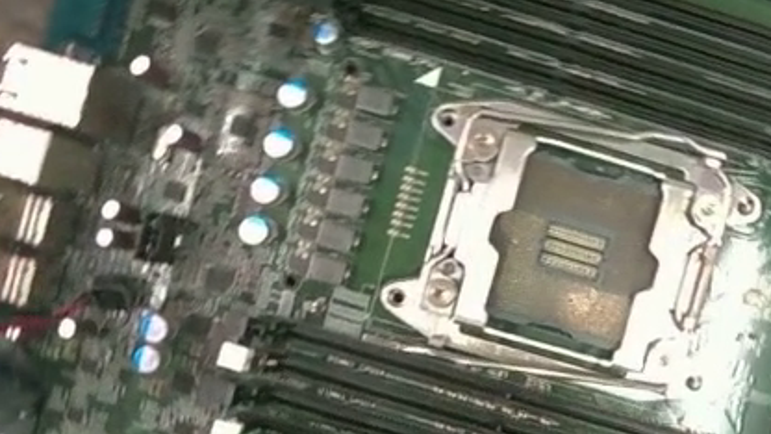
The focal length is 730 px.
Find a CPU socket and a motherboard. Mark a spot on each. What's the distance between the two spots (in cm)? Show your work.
CPU socket: pixel (579, 232), depth ≈ 21.8 cm
Motherboard: pixel (480, 208), depth ≈ 21.2 cm
Offset across the image ≈ 3.0 cm
Depth offset = 21.8 - 21.2 = 0.6 cm
Straight-line distance = √(offset across the image² + depth offset²) = √(3.0² + 0.6²) = 3.1 cm
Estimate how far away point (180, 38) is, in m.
0.217
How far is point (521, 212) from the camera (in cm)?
21.7
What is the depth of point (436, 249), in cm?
21.7
